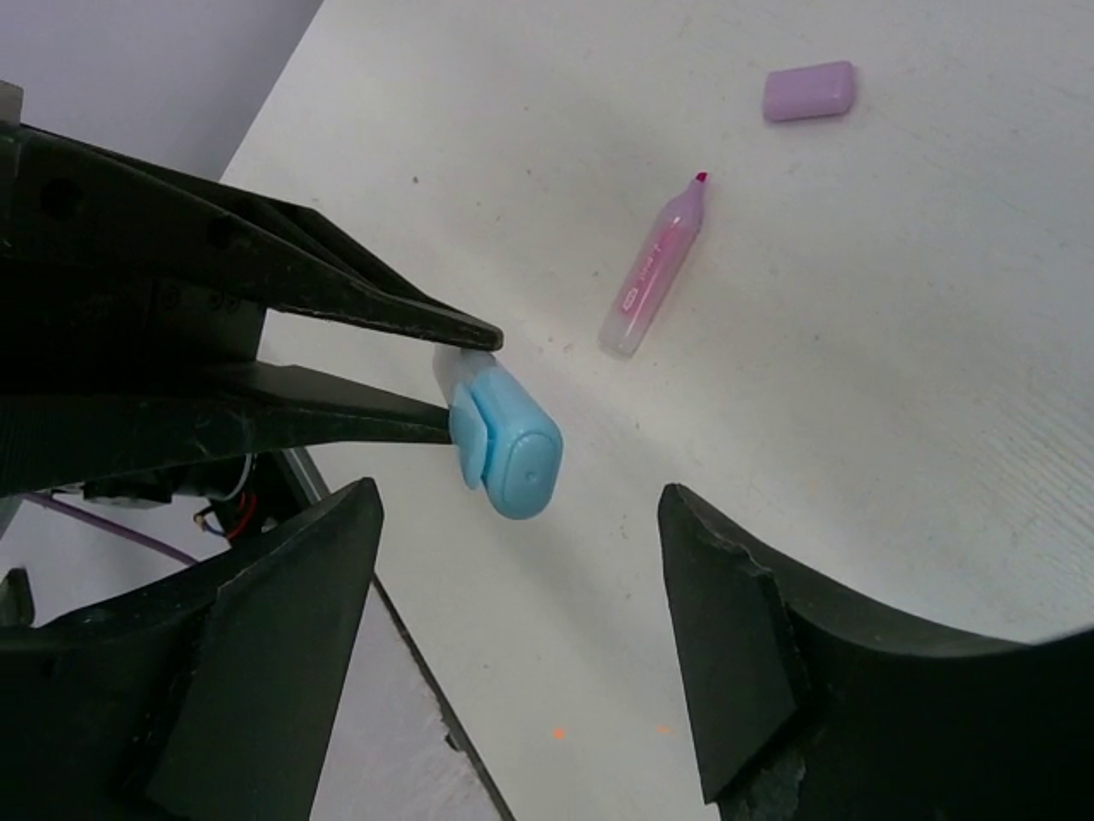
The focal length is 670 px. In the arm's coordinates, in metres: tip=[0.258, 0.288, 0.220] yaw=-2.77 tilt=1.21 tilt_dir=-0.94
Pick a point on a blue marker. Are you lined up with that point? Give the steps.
Blue marker: at (506, 440)
Spot straight below the gripper: (519, 495)
Offset right in the picture ≈ 0.007 m
Offset up in the picture ≈ 0.009 m
Picture right, in the arm's axes = (cos(yaw), sin(yaw)) = (cos(-2.77), sin(-2.77)) = (-0.932, -0.363)
Picture up, in the arm's axes = (-sin(yaw), cos(yaw)) = (0.363, -0.932)
Move = offset right * picture right + offset up * picture up = 0.007 * (-0.932, -0.363) + 0.009 * (0.363, -0.932) = (-0.003, -0.011) m
New position = tip + move = (0.258, 0.288) + (-0.003, -0.011) = (0.255, 0.277) m
Length of the move = sqrt((-0.003)^2 + (-0.011)^2) = 0.011 m
Lined up (within 0.02 m)? 0.011 < 0.02, so yes
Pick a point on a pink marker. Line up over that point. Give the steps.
Pink marker: at (677, 223)
Spot straight below the gripper: (519, 495)
Offset right in the picture ≈ -0.032 m, ignoring height (the point only appears right of the landing spot because of the viewpoint)
Offset up in the picture ≈ 0.166 m
Picture right, in the arm's axes = (cos(yaw), sin(yaw)) = (cos(-2.77), sin(-2.77)) = (-0.932, -0.363)
Picture up, in the arm's axes = (-sin(yaw), cos(yaw)) = (0.363, -0.932)
Move = offset right * picture right + offset up * picture up = -0.032 * (-0.932, -0.363) + 0.166 * (0.363, -0.932) = (0.090, -0.143) m
New position = tip + move = (0.258, 0.288) + (0.090, -0.143) = (0.348, 0.145) m
Length of the move = sqrt(0.090^2 + (-0.143)^2) = 0.169 m
Lined up before the move (within 0.02 m)? 0.169 >= 0.02, so no
